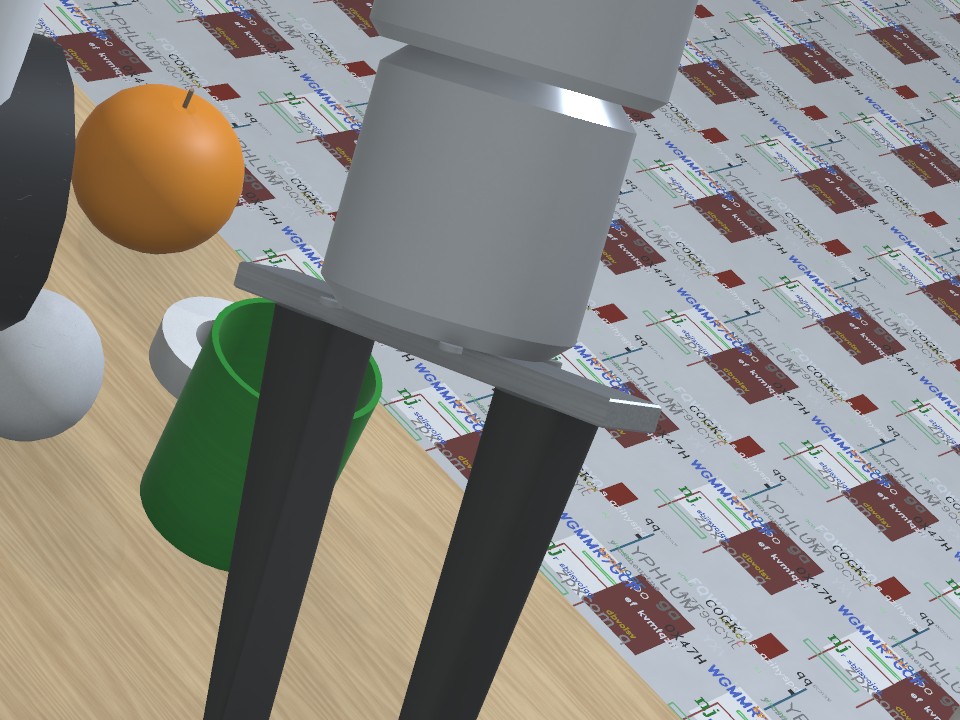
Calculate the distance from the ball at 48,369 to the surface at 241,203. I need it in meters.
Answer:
1.70
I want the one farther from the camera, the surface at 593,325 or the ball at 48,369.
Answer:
surface at 593,325
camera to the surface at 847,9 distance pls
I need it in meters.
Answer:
3.83
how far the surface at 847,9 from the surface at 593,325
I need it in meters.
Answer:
1.06
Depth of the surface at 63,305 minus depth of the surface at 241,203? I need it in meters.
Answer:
-1.68
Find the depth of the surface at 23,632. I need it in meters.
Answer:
1.11
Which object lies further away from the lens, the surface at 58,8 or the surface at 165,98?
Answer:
surface at 58,8
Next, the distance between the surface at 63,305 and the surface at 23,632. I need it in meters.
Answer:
0.15
